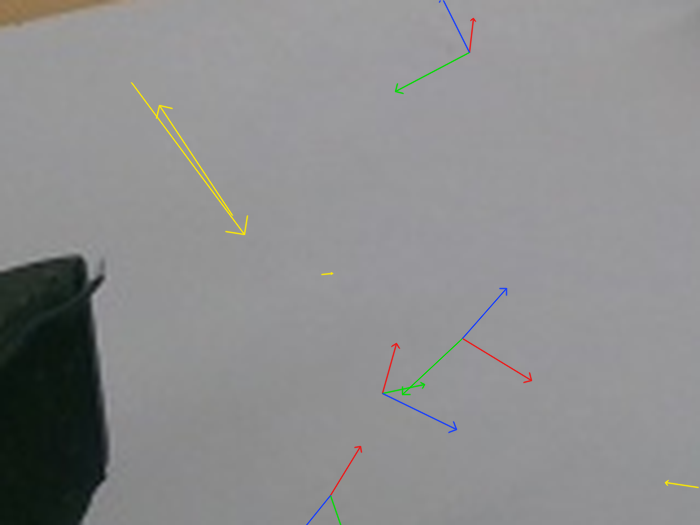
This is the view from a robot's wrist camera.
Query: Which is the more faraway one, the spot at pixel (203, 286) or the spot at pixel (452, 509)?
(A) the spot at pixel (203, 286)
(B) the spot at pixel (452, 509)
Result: A
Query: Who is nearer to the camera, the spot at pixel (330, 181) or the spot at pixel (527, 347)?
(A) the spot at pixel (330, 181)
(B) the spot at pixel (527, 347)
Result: B
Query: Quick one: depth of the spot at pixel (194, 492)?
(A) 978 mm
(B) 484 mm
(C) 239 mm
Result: C
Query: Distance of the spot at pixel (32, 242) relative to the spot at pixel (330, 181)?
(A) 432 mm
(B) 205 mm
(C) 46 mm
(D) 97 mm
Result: D
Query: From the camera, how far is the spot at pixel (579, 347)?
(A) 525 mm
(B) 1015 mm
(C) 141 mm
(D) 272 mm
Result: D
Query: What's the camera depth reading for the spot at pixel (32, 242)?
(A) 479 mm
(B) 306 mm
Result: B
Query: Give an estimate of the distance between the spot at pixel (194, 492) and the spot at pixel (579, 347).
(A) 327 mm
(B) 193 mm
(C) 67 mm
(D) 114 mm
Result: D
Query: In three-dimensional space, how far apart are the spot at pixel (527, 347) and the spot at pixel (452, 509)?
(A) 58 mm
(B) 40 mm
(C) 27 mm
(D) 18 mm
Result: A
